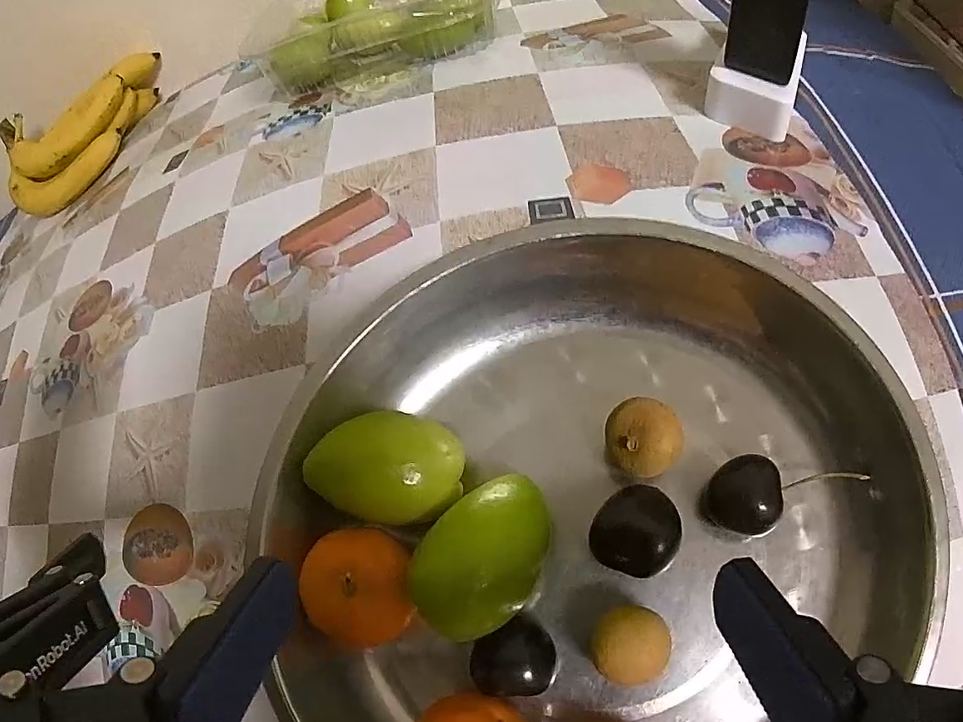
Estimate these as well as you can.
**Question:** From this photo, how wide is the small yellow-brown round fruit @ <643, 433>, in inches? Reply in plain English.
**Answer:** A grasp on the small yellow-brown round fruit @ <643, 433> requires a jaw opening of about 1.0 in.

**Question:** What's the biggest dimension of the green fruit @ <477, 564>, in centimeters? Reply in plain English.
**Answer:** The maximum extent of the green fruit @ <477, 564> is roughly 5.2 cm.

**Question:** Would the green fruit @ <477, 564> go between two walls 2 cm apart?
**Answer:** no

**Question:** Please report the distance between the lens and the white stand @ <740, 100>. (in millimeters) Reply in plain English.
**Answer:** The distance from the camera to the white stand @ <740, 100> is 211 mm.

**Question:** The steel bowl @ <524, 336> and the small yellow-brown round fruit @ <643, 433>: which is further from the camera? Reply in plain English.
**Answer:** Of the steel bowl @ <524, 336> and the small yellow-brown round fruit @ <643, 433>, the more remote from the camera is the steel bowl.

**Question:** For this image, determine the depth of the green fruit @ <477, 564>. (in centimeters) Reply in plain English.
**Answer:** From where the picture was taken, the green fruit @ <477, 564> is about 13.9 cm away.

